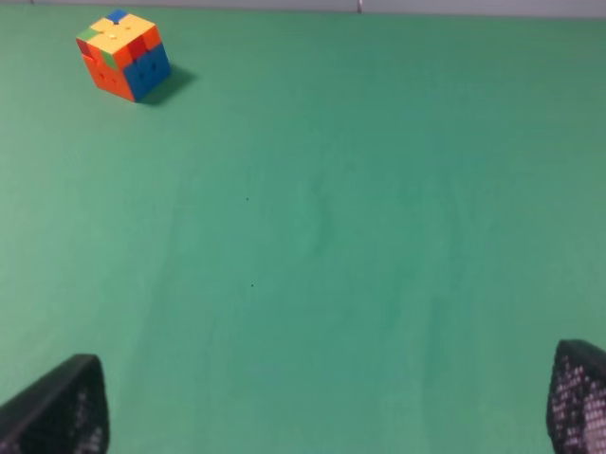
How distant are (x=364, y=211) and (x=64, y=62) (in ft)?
1.291

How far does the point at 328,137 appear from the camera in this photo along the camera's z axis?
1.817 feet

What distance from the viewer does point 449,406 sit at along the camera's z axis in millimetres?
377

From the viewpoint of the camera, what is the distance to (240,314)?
43.0 cm

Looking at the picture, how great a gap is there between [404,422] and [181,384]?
151 millimetres

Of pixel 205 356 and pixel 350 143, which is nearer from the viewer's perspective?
pixel 205 356

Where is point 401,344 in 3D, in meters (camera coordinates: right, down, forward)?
(0.069, 0.083, 0.408)

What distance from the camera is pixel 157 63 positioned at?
0.604 metres

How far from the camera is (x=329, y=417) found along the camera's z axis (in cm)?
37.6

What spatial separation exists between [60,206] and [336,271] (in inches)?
9.86

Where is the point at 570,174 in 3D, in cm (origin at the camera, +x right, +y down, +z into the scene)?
(23.4, -4.6, 50.8)

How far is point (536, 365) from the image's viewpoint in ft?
1.291

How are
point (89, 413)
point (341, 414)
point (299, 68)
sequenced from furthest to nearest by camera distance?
point (299, 68)
point (341, 414)
point (89, 413)

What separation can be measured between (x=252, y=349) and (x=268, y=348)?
1.2 cm

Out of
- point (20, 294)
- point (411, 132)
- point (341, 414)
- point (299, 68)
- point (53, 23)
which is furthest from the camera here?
point (53, 23)

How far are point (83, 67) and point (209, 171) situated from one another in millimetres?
227

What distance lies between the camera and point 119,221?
0.495 metres

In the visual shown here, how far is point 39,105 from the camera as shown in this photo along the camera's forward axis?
0.601m

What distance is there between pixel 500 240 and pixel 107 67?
1.319ft

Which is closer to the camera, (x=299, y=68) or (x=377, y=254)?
(x=377, y=254)

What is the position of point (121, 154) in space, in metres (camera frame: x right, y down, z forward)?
(-0.171, -0.069, 0.550)

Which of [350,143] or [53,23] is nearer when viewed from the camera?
[350,143]

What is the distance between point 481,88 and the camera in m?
0.592
